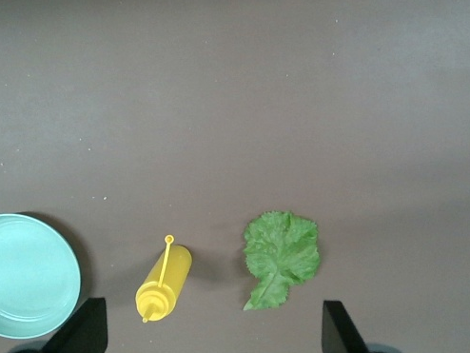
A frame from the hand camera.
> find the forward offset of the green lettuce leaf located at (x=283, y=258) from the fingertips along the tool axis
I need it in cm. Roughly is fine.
about 38 centimeters
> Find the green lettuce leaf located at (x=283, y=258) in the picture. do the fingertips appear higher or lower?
lower
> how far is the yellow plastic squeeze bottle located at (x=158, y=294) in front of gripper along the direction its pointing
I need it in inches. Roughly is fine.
about 10 inches
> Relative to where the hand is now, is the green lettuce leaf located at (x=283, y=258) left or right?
right
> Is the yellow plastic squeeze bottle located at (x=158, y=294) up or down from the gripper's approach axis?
down
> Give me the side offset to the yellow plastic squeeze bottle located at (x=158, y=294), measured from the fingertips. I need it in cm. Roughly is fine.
left: 8 centimeters
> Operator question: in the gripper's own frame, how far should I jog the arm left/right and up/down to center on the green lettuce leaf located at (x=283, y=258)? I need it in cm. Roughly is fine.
right: 8 centimeters, then down: 11 centimeters
